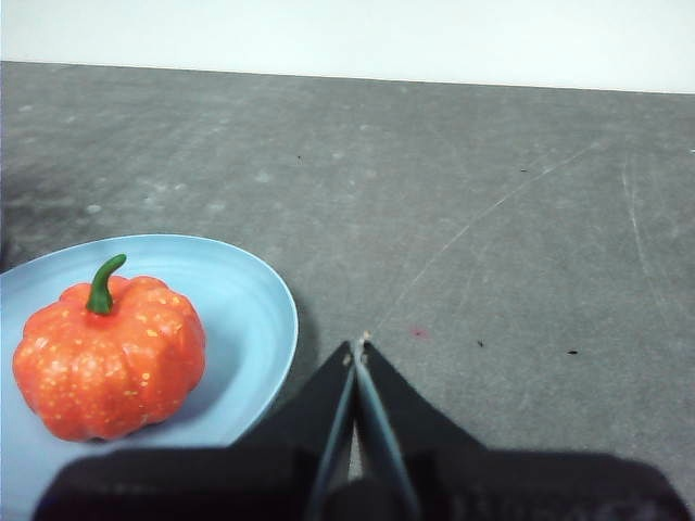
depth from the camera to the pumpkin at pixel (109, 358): 211mm.
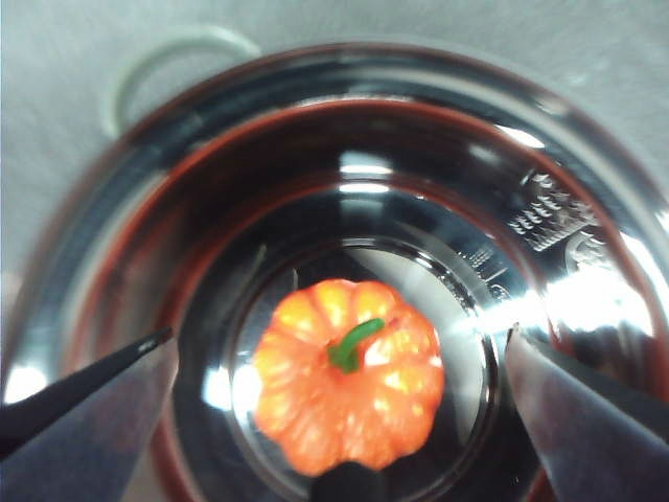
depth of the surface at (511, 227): 226mm.
